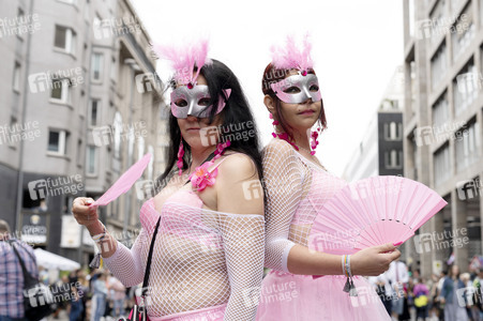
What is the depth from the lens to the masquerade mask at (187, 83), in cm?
160.0
